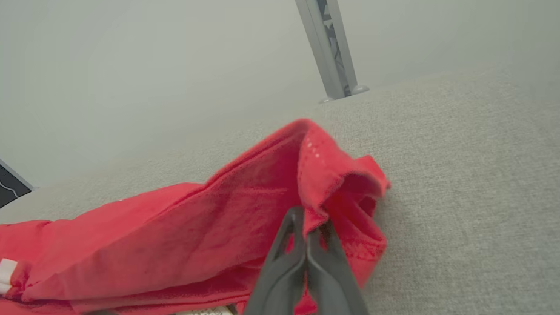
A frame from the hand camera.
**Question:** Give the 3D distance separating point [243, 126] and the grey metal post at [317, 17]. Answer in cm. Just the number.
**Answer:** 31.6

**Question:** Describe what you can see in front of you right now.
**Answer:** A crumpled piece of red fabric with visible stitching lies on a light grey, textured surface, with your gripper's dark fingers at it. Behind it, a metal post stands on the surface against a plain, pale background.

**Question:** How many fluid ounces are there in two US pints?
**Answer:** There are 32 US fluid ounces in two US pints.

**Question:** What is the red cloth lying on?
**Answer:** A light grey surface

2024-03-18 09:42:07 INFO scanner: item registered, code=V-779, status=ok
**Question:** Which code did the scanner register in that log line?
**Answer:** V-779

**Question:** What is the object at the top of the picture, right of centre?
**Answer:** It is an upright grey metal post with a slot or groove along it.

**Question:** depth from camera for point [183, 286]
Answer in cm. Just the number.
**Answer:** 16.0

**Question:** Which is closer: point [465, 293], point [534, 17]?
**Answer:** point [465, 293]

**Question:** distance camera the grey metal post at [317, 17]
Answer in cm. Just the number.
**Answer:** 57.2

